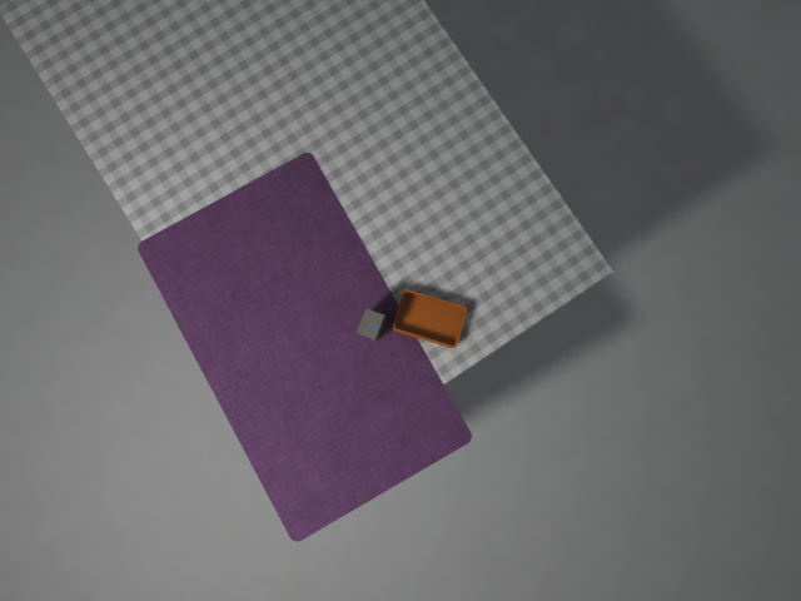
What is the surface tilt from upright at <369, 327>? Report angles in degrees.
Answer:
About 90 degrees.
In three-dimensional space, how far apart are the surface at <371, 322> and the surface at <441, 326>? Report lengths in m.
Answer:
About 0.15 m.
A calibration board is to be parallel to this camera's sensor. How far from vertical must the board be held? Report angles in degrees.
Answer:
About 84 degrees.
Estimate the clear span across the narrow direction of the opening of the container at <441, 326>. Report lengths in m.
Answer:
About 0.07 m.
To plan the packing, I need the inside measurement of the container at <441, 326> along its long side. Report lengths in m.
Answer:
About 0.11 m.
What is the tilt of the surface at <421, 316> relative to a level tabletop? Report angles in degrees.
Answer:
About 0 degrees.
